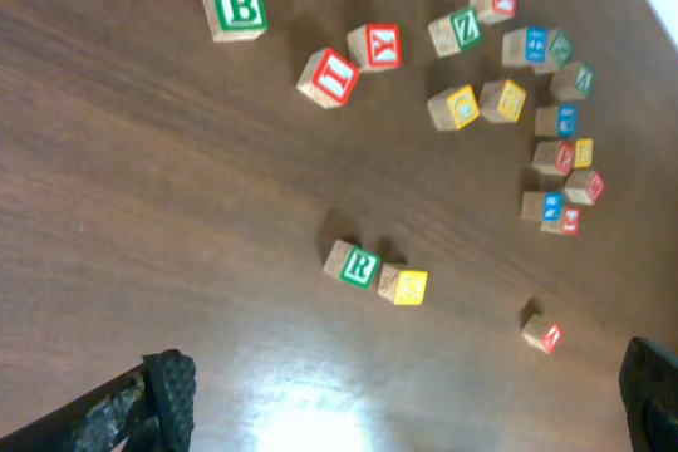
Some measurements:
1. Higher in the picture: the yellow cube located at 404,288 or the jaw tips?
the yellow cube located at 404,288
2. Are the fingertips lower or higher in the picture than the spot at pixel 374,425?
higher
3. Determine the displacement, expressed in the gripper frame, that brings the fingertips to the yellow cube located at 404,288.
right 0.9 cm, down 13.7 cm, forward 23.3 cm
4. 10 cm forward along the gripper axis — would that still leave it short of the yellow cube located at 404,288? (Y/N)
Y
